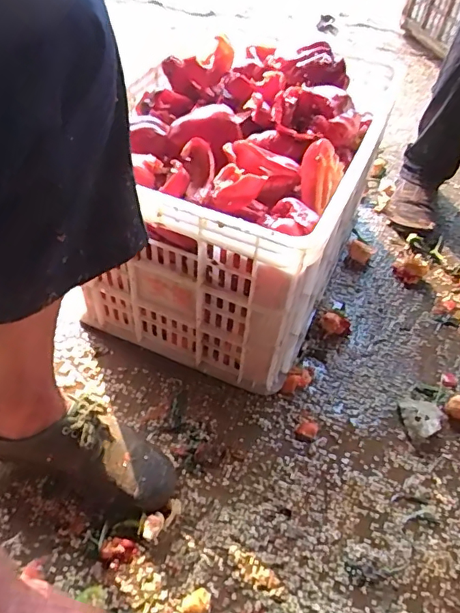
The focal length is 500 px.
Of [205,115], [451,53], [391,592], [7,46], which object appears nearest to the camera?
[7,46]

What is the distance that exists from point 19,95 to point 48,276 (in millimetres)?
162

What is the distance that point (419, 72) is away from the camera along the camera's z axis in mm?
1267

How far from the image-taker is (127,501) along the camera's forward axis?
556mm

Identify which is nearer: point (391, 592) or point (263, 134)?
point (391, 592)

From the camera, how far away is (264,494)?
599mm

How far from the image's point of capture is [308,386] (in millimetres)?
689

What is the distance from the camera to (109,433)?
590 millimetres

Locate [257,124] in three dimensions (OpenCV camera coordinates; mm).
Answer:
(36, -238, 661)

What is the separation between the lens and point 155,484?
0.568 meters

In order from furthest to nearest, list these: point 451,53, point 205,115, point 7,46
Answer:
point 451,53
point 205,115
point 7,46

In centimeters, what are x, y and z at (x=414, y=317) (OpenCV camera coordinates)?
(28.6, 1.6, 78.1)

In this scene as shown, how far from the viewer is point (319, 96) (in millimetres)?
640

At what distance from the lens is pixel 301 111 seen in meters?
0.630

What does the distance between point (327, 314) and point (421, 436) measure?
21.3 centimetres

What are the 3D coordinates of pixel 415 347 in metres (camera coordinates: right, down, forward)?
(0.275, 0.061, 0.746)

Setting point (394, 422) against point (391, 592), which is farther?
point (394, 422)

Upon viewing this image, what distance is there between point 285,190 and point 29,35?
1.198ft

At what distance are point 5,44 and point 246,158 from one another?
1.135 feet

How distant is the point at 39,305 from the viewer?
452 millimetres

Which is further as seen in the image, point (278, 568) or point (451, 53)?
point (451, 53)

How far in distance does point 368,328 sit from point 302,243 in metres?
0.337

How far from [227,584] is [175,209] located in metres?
0.397
